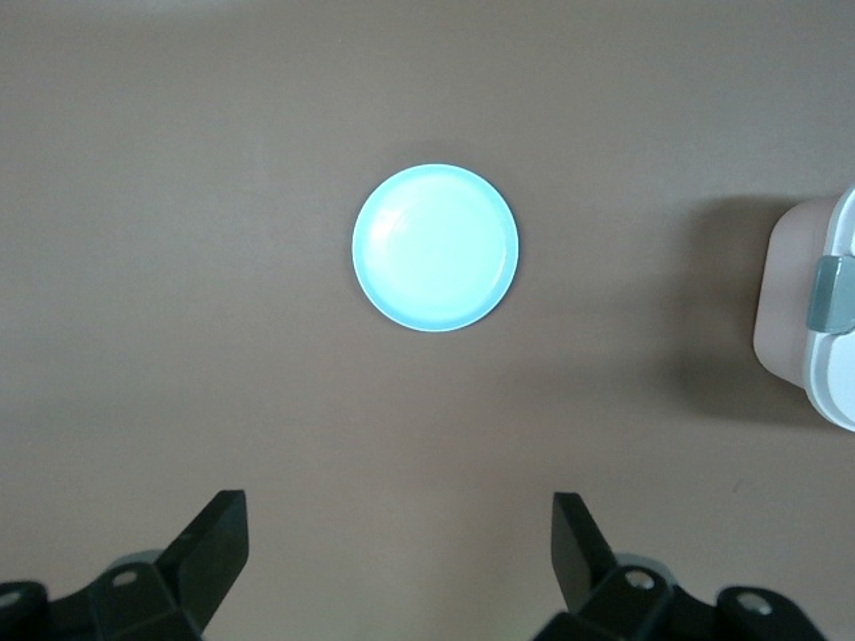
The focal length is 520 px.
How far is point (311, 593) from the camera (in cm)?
66.6
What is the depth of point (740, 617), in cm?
9.3
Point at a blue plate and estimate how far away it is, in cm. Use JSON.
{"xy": [434, 234], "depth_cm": 58.4}
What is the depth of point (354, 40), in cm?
56.6
